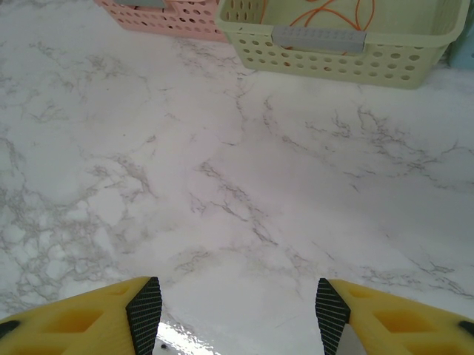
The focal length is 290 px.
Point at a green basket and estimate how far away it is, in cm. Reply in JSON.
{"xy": [333, 59], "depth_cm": 28.2}
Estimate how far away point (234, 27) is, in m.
0.276
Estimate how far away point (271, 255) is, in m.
0.288
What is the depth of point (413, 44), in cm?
22.1
